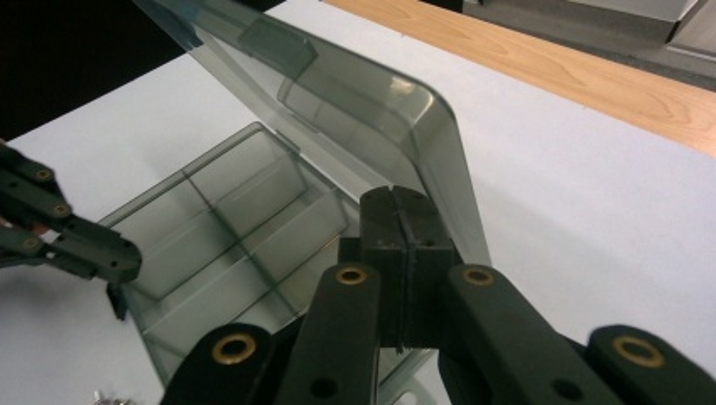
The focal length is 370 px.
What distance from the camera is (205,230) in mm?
232

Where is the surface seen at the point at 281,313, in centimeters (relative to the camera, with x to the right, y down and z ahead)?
(-4.6, 6.7, 22.0)

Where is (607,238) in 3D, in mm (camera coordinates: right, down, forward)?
(149, 22, 218)

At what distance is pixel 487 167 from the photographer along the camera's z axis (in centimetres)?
26.5

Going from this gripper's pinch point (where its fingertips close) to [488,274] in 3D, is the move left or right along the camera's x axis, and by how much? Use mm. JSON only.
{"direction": "right", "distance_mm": 17}

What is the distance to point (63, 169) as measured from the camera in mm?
340

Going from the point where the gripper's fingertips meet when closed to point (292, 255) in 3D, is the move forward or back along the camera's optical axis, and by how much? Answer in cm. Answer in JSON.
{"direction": "forward", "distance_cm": 11.4}

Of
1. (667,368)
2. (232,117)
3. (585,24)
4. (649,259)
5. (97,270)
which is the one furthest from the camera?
(585,24)

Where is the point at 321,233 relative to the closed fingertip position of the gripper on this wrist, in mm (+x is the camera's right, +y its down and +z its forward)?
(-31, 14, 122)

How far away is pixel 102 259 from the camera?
0.184 metres

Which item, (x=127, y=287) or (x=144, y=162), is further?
(x=144, y=162)

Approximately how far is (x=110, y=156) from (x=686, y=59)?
1.615 m

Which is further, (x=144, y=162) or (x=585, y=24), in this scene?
(x=585, y=24)

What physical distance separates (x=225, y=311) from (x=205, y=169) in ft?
0.344

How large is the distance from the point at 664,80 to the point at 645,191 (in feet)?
0.512

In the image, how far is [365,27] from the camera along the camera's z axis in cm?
41.6

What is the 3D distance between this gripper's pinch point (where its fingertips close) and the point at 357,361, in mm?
63

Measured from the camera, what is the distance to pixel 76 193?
317mm

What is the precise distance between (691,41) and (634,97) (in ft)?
4.295

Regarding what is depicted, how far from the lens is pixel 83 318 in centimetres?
23.9

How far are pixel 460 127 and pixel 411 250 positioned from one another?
0.240 metres

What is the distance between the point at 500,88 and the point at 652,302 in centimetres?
19.8

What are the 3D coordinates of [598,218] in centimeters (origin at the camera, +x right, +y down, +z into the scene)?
(15.0, 1.0, 22.7)

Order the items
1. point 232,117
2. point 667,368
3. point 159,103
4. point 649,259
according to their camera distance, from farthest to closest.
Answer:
point 159,103
point 232,117
point 649,259
point 667,368

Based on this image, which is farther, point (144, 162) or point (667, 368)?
point (144, 162)

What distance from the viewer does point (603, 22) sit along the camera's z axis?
4.196ft

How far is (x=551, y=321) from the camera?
194 millimetres
